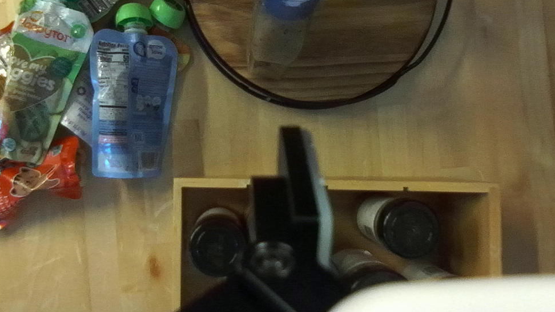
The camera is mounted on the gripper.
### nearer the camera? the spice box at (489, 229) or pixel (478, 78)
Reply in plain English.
The spice box at (489, 229), it seems.

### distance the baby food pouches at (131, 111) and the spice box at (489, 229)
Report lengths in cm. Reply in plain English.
Approximately 30.6 centimeters.

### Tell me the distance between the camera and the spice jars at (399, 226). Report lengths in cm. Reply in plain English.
It's 45.7 centimeters away.

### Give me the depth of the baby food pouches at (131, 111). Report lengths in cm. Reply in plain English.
The baby food pouches at (131, 111) sit about 51.1 centimeters away.

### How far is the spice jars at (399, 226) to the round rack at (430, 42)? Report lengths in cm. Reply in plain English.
Roughly 19.7 centimeters.

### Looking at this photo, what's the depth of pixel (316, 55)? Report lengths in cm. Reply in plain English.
The camera is 54.1 centimeters from pixel (316, 55).

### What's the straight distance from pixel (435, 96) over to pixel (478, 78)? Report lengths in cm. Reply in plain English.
Estimated: 4.5 centimeters.

